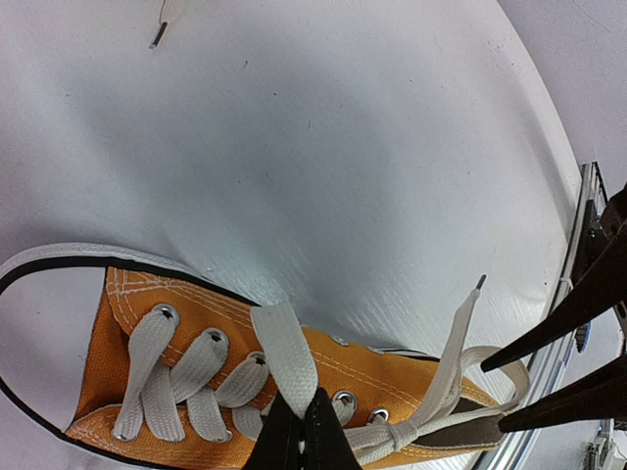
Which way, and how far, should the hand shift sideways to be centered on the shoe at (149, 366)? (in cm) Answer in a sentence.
The left/right displacement of the shoe at (149, 366) relative to the tool tip is 4.7 cm left.
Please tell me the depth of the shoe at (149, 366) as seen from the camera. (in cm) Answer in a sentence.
The shoe at (149, 366) is at a depth of 8.6 cm.
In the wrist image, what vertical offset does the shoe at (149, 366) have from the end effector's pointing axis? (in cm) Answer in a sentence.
In the gripper's frame, the shoe at (149, 366)'s up/down displacement from the approach line is 1.3 cm up.
